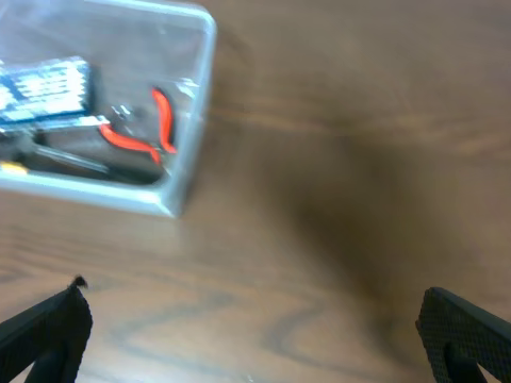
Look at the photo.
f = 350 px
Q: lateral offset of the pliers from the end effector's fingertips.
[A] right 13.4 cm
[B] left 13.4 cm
B
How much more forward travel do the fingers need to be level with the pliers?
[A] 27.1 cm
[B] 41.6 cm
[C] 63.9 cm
A
